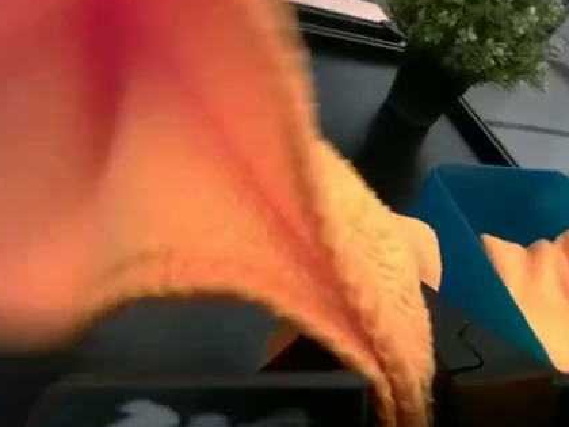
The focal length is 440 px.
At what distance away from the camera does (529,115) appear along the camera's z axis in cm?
281.6

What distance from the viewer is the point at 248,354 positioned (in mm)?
263

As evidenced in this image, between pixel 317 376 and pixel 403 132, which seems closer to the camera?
pixel 317 376

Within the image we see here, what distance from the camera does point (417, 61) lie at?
1.480 feet

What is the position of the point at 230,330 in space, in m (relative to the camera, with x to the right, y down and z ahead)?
(-0.031, 0.070, 0.269)

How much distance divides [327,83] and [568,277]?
313 millimetres

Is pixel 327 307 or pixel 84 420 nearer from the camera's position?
pixel 84 420

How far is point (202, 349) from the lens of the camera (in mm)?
257

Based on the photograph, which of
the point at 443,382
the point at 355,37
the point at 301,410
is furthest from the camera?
the point at 355,37

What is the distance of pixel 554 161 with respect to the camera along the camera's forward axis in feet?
8.180

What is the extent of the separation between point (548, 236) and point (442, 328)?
440mm

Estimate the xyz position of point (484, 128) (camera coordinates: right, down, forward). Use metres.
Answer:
(0.251, -0.107, 0.524)

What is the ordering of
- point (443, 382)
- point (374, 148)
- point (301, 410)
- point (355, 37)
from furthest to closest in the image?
point (355, 37) > point (374, 148) > point (443, 382) > point (301, 410)

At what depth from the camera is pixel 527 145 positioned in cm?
250.4

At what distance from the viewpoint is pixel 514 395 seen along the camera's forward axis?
0.130 feet

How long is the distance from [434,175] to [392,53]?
0.316 m

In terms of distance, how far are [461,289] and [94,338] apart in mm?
243

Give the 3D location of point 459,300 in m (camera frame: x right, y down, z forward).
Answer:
(0.132, 0.065, 0.318)

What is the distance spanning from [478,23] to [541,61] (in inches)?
3.21

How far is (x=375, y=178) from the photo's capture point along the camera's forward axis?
1.340 feet

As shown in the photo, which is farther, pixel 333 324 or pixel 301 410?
pixel 333 324

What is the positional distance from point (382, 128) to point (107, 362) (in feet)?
1.143

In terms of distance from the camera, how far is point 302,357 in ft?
0.205
